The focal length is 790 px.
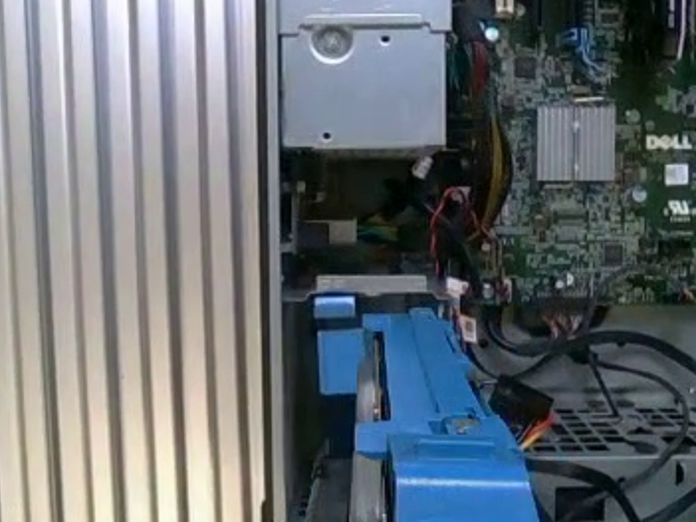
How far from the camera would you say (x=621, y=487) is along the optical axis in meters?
0.38

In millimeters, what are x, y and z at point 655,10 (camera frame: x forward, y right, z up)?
(396, 157, 128)

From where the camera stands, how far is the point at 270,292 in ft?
1.00

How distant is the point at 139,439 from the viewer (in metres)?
0.49

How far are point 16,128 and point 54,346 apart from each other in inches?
5.36

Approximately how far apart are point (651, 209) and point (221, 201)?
0.25 meters

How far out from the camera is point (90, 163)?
47.8 centimetres

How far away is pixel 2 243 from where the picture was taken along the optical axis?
48.5 cm

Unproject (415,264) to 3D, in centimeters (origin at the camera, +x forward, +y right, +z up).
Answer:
(35.4, 3.0, -0.2)

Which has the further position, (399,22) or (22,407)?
(22,407)

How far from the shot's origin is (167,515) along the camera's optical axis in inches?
19.54

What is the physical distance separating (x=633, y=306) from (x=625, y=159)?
8.7 centimetres

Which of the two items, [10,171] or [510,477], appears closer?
[510,477]

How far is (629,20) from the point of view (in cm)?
43.8

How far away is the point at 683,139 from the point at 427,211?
0.565 feet

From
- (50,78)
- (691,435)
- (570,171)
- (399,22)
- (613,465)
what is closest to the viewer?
(399,22)

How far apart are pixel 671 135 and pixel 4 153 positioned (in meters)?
0.40

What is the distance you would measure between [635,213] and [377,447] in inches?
14.70

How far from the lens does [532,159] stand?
448 millimetres

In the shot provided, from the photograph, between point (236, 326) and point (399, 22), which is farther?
point (236, 326)

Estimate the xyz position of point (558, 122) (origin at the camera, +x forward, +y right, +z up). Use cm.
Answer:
(44.0, 11.8, 7.8)

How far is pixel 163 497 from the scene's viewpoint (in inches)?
19.51

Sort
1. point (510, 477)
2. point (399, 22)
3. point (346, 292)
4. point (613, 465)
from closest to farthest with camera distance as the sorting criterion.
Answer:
1. point (510, 477)
2. point (399, 22)
3. point (346, 292)
4. point (613, 465)
